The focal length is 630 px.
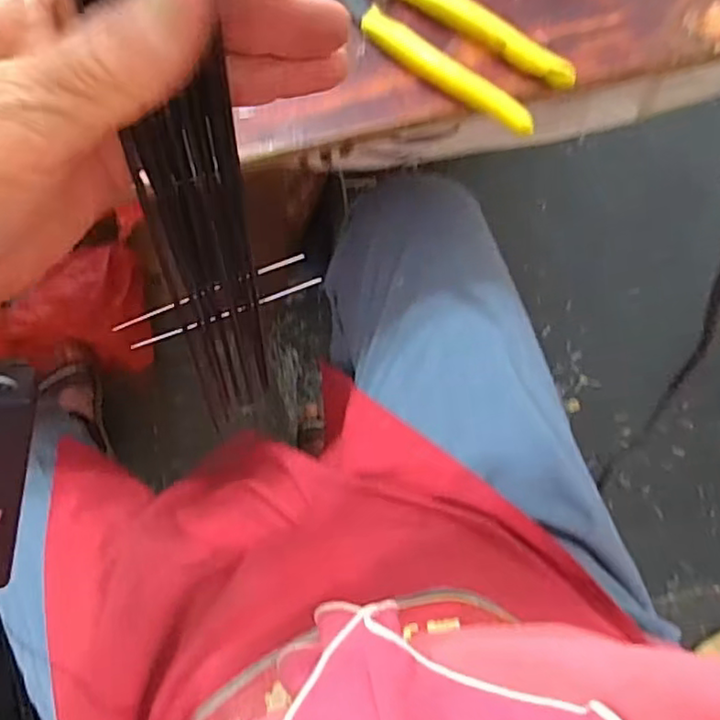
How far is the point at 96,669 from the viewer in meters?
0.402

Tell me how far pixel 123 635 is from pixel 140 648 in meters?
0.018

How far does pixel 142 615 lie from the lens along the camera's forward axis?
424 mm

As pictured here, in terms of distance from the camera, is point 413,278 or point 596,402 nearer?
point 413,278

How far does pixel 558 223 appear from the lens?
1084 millimetres

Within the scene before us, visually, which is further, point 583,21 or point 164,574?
point 164,574

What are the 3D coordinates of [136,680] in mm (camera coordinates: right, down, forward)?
(-145, 206, 393)

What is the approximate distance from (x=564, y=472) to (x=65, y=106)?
39.1cm

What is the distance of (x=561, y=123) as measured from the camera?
447 mm

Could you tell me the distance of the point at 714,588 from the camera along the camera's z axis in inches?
38.78

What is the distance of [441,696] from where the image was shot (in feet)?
0.683

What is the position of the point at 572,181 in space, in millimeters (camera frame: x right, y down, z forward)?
(341, -292, 1078)

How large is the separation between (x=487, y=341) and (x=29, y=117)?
0.367 meters

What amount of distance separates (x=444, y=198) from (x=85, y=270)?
1.038 ft

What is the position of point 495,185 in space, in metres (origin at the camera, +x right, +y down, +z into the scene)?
(0.223, -0.296, 1.104)

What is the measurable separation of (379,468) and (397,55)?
0.268m

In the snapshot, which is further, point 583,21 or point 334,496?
point 334,496

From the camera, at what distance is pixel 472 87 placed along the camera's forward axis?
0.354m

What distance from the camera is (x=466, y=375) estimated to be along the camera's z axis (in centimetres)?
45.9

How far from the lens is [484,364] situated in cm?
46.0

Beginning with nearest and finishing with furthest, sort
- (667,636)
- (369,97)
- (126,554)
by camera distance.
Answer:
(369,97)
(667,636)
(126,554)

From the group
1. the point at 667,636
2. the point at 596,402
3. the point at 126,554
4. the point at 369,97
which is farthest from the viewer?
the point at 596,402

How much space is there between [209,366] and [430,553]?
27.63 inches
